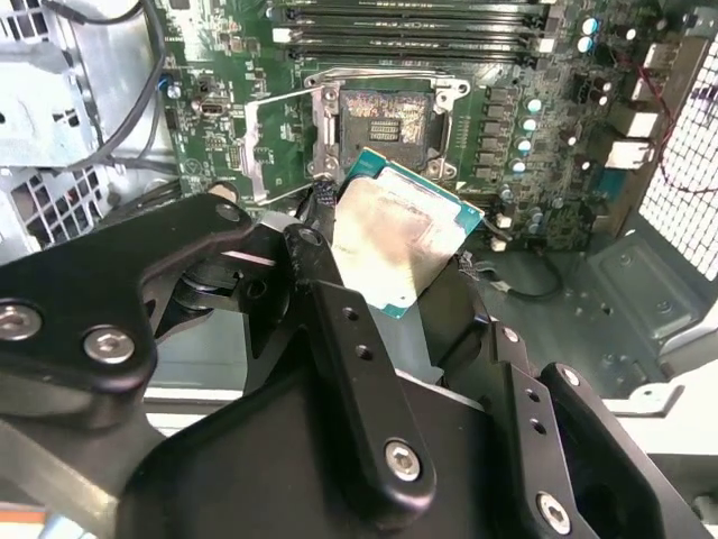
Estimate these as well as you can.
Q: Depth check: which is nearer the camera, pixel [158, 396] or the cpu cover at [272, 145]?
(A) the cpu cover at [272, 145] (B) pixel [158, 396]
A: (B)
